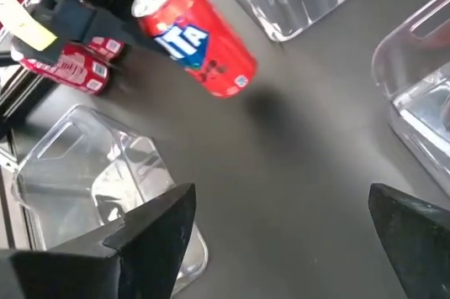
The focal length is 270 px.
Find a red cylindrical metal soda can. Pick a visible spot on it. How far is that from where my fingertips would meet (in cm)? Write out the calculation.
Where the fingertips would meet: pixel (283, 197), depth: about 10.9 cm
Red cylindrical metal soda can: pixel (180, 20), depth: about 22.5 cm
Forward = object depth - fingertip depth = 22.5 - 10.9 = 11.6 cm
Right of the fingertips: about -7.4 cm
Down from the fingertips: about -12.7 cm
Straight-line distance = sqrt(forward^2 + right^2 + down^2) = sqrt(11.6^2 + (-7.4)^2 + (-12.7)^2) = 18.7 cm
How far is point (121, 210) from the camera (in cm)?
41.3
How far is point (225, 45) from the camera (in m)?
0.26
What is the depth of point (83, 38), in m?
0.19
